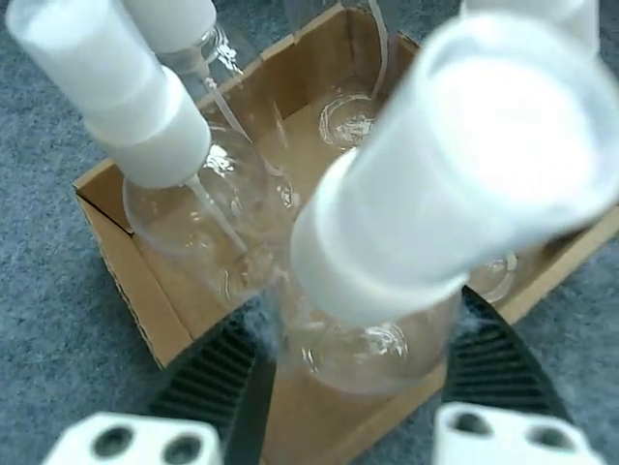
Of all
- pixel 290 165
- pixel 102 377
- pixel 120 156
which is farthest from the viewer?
pixel 290 165

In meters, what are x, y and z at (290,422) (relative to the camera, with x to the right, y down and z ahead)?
(-0.007, 0.074, 0.171)

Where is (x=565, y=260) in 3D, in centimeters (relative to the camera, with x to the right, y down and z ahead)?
(8.0, 0.9, 13.7)

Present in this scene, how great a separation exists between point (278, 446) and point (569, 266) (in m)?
0.121

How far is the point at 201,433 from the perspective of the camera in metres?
0.075

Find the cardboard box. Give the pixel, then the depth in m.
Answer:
(127, 263), 0.186 m

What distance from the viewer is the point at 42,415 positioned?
19.0 centimetres

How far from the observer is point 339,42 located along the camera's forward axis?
0.207 m

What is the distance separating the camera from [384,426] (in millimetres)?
126

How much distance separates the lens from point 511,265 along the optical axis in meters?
0.167

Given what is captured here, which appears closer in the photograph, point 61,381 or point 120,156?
point 120,156

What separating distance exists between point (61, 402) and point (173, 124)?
15.9 cm

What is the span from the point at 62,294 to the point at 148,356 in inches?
2.35

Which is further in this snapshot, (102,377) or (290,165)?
(290,165)

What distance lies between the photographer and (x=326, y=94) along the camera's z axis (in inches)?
9.07

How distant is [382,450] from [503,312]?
0.071 metres

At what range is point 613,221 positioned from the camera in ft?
0.458

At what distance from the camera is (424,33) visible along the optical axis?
0.817 ft
